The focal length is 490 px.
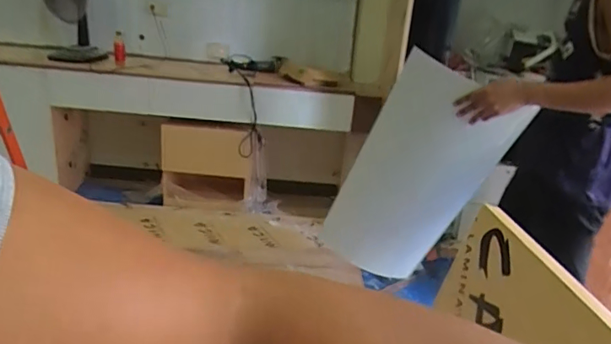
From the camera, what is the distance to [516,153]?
54.23 inches

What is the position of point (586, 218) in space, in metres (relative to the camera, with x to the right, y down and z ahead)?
(0.773, 0.129, 1.348)

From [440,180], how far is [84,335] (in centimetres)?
136.5

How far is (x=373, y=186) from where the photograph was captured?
5.144 ft

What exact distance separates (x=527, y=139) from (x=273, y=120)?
1654 mm

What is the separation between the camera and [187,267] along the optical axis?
0.735 ft

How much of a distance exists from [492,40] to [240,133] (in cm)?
141.9

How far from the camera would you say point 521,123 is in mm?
1295

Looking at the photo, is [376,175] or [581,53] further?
[376,175]

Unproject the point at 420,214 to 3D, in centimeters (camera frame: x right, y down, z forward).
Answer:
(37.2, 13.8, 158.6)

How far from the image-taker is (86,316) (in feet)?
0.585

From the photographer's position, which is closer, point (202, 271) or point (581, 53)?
point (202, 271)

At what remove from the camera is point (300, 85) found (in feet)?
8.885

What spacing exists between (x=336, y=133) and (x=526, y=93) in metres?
1.643

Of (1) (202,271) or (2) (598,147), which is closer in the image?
(1) (202,271)

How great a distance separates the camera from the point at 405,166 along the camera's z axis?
56.46 inches

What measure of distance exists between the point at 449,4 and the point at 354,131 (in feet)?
2.940

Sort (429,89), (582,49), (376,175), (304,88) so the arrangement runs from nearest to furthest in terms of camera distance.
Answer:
(582,49) → (429,89) → (376,175) → (304,88)

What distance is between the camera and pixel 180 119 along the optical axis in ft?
8.997

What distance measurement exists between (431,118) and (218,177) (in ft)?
5.936

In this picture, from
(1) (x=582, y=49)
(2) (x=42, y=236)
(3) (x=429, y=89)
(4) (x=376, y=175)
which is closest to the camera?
(2) (x=42, y=236)

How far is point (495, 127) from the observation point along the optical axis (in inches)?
50.96

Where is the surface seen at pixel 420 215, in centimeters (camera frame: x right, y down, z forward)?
(37.3, 14.1, 158.9)
